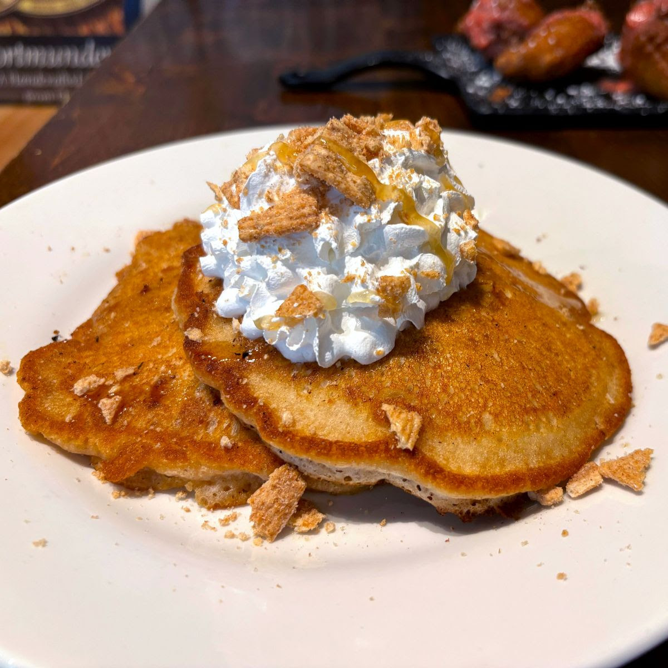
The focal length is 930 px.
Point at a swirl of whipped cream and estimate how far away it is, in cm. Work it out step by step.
Pixel: (343, 254)
Endpoints: (223, 288), (471, 216)
Size in the image = √((471 - 223)² + (288 - 216)²) = 258 px
True size ≈ 7.4 cm
Depth = focal length · true size / size in the image = 930 · 7.4 / 258 = 26.7 cm
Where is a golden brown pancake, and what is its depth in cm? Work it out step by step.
Pixel: (451, 374)
Endpoints: (194, 371), (628, 394)
Size in the image = √((628 - 194)² + (394 - 371)²) = 435 px
True size ≈ 12.4 cm
Depth = focal length · true size / size in the image = 930 · 12.4 / 435 = 26.5 cm
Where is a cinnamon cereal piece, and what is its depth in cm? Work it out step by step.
Pixel: (283, 217)
Endpoints: (239, 233), (317, 204)
Size in the image = √((317 - 239)² + (233 - 204)²) = 83 px
True size ≈ 2.3 cm
Depth = focal length · true size / size in the image = 930 · 2.3 / 83 = 25.8 cm
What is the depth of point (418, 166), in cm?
27.6
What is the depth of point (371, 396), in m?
0.260
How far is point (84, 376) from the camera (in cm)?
28.2
